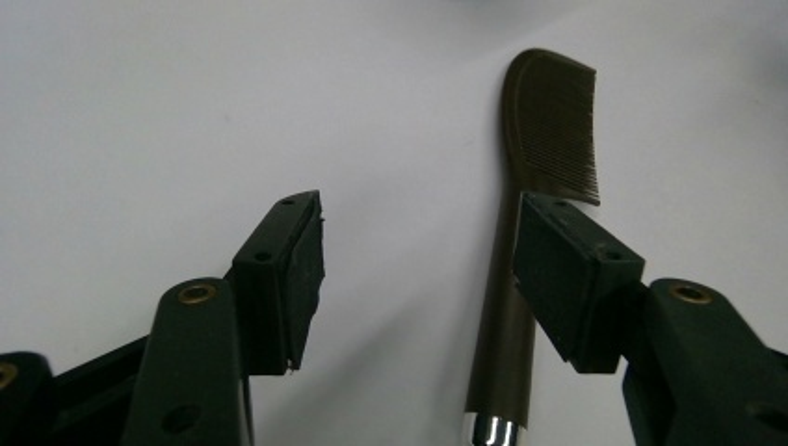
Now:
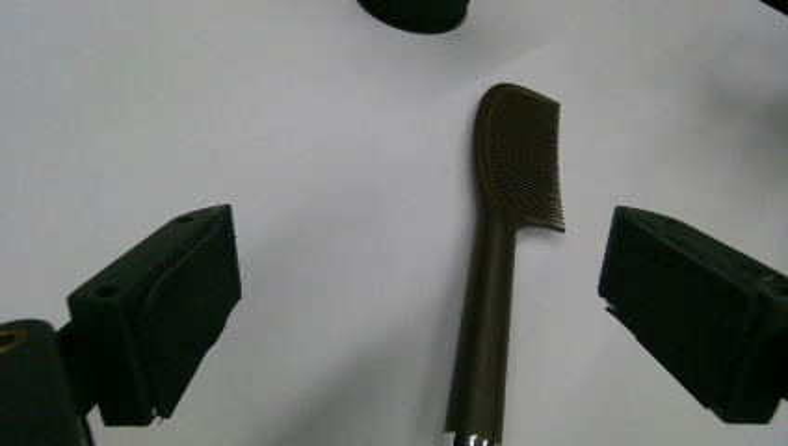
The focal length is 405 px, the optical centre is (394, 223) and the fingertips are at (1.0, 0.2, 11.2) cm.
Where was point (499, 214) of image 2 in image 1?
[527, 185]
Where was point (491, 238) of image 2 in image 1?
[516, 209]
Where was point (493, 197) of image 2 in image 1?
[522, 167]
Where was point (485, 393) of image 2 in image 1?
[510, 372]
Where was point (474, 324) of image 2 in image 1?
[500, 298]
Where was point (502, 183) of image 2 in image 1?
[534, 153]
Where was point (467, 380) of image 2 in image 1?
[490, 357]
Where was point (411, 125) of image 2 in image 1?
[435, 92]
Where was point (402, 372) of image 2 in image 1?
[421, 348]
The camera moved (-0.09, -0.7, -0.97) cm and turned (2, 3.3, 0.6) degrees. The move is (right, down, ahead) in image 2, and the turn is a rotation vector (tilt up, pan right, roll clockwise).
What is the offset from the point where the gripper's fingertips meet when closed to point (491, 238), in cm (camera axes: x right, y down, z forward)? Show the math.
Same point in image 1: (516, 209)
Lens distortion: small
Corrected for the turn = (516, 209) rotated by (-2, -3.3, -0.6) degrees = (491, 222)
Parallax in y = 222 - 238 = -16 px
Pixels from centre = 222 - 223 = -1 px
Depth = (focal length · move down - pixels from centre · move ahead) / parallax = (405 · (-0.7) - (-1) · (-0.97)) / (-16) = (-283.5 - 0.97) / (-16) = -284.47 / (-16) = 17.8 cm
Right of the camera = (x - centre x) · depth / focal length = (491 - 394) · 17.8 / 405 = 4.3 cm
Down from the camera = (y - centre y) · depth / focal length = (238 - 223) · 17.8 / 405 = 0.7 cm
Offset = (right, down, depth) - fingertips = (4.3, 0.7, 17.8) - (1.0, 0.2, 11.2) = (3.3, 0.5, 6.6) cm
Would the fingertips close on that exact spot? no
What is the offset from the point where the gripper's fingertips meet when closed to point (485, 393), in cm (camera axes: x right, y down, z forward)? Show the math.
Same point in image 1: (510, 372)
Lens distortion: small
Corrected for the turn = (510, 372) rotated by (-2, -3.3, -0.6) degrees = (488, 385)
Parallax in y = 385 - 393 = -8 px, too small to triangulate
Depth ≈ 13.6 cm
Right of the camera = (x - centre x) · depth / focal length = (485 - 394) · 13.6 / 405 = 3.1 cm
Down from the camera = (y - centre y) · depth / focal length = (393 - 223) · 13.6 / 405 = 5.7 cm
Offset = (right, down, depth) - fingertips = (3.1, 5.7, 13.6) - (1.0, 0.2, 11.2) = (2.1, 5.5, 2.4) cm
Would the fingertips close on that exact spot? no
